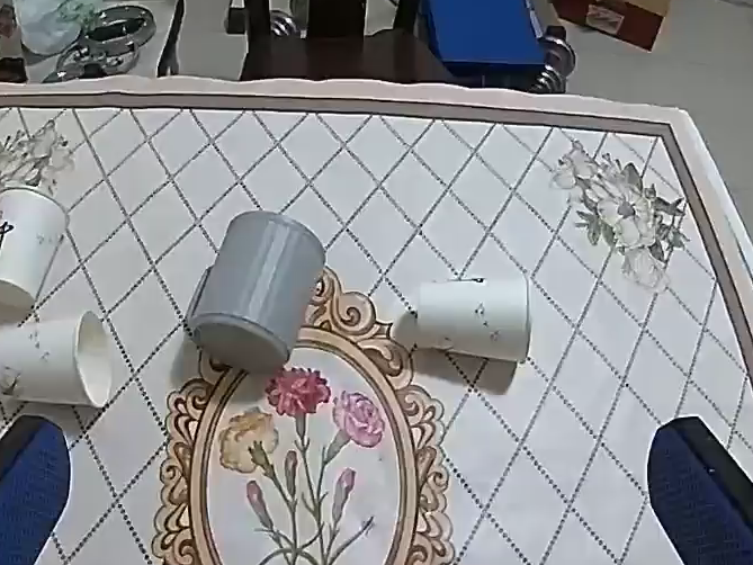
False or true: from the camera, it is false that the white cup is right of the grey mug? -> true
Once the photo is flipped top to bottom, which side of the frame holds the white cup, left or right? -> left
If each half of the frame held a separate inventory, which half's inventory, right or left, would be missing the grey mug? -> right
